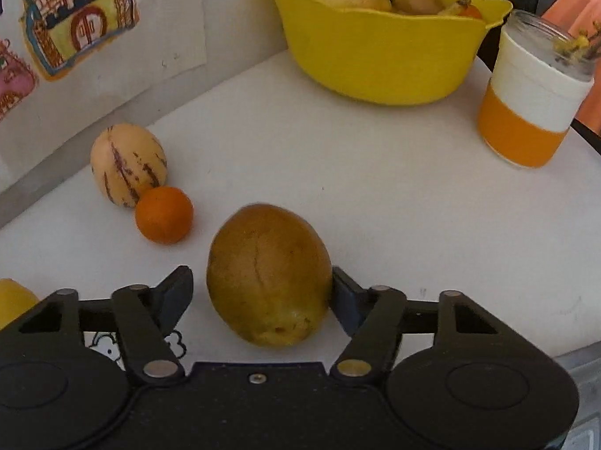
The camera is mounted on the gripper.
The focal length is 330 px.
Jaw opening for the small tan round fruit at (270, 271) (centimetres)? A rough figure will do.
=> around 5 cm
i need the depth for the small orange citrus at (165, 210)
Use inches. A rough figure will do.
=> around 7 in
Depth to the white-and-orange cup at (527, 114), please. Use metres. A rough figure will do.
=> around 0.17 m
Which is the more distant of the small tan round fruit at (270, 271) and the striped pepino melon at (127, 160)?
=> the striped pepino melon
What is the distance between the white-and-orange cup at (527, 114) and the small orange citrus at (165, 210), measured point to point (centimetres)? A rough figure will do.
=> around 25 cm
